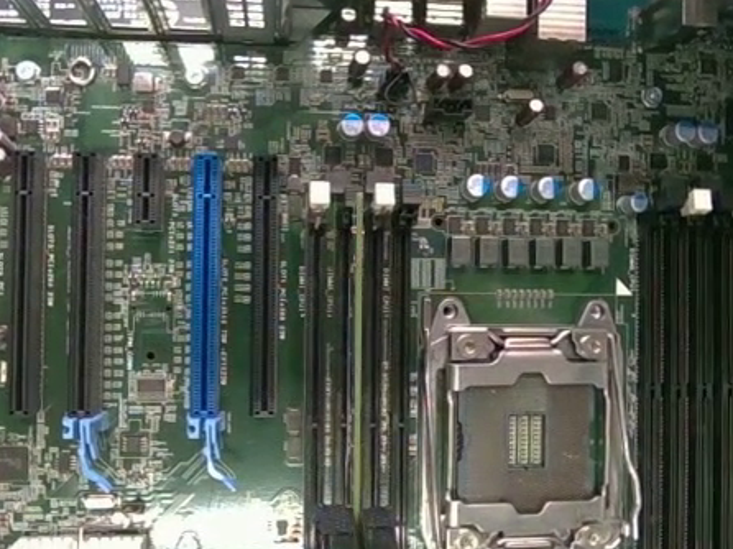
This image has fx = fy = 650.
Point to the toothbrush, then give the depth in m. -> not found
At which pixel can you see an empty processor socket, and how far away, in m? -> (523, 436), 0.241 metres
